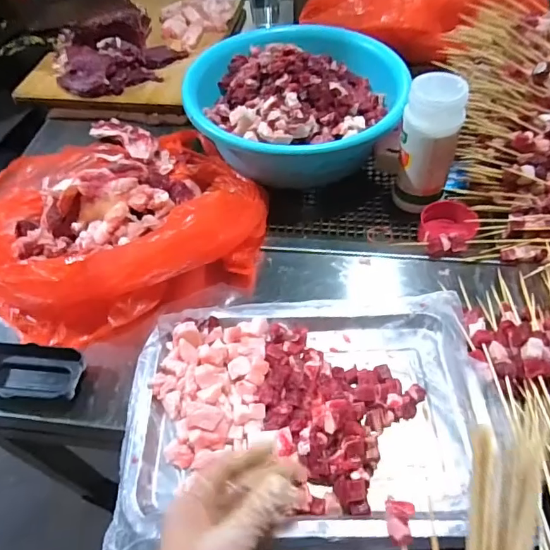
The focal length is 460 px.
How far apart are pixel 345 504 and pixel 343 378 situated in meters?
0.109

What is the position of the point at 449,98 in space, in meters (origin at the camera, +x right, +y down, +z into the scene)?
(0.183, -0.185, 0.484)

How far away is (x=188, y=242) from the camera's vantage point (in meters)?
0.468

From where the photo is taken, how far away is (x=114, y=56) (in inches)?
28.21

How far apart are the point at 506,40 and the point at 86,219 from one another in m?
0.535

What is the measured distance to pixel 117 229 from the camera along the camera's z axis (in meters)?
0.527

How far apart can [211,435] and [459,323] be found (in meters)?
0.255

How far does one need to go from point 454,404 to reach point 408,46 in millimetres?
529

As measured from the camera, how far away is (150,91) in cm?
72.6

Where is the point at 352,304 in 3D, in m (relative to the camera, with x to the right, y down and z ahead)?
(0.080, 0.030, 0.475)

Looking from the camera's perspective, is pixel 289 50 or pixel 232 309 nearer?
pixel 232 309

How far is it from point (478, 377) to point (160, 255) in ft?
1.049

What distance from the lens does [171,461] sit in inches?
15.40

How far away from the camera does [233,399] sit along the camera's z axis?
41.6 centimetres

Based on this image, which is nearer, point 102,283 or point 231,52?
point 102,283

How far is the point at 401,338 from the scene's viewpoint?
0.458m

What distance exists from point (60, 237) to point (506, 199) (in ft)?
1.692

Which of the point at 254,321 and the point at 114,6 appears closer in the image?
the point at 254,321

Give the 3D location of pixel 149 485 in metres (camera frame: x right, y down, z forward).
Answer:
(-0.104, 0.174, 0.381)

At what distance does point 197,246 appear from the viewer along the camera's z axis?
1.556 feet

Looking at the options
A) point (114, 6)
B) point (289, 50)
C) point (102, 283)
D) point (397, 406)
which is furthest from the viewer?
point (114, 6)

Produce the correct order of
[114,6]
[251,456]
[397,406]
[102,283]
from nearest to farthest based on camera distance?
1. [251,456]
2. [397,406]
3. [102,283]
4. [114,6]

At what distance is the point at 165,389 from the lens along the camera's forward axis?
41.8 cm
